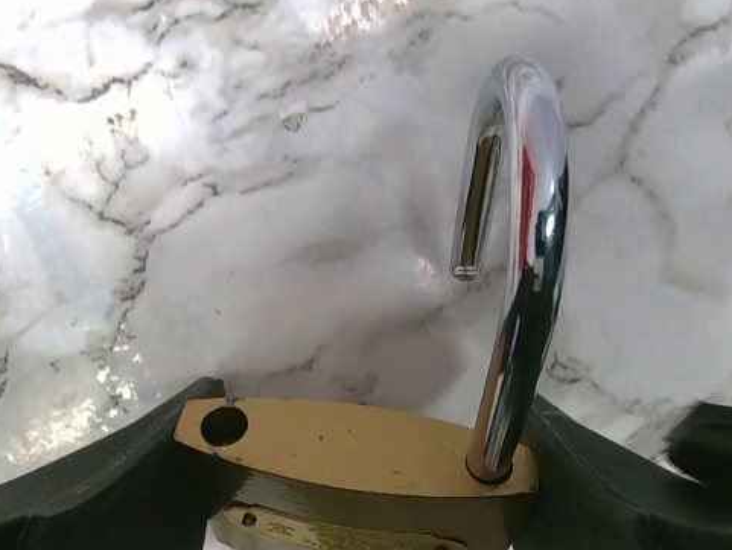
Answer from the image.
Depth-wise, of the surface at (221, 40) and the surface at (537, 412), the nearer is the surface at (537, 412).
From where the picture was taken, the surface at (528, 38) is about 0.147 m away.
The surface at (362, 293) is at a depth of 0.154 m.
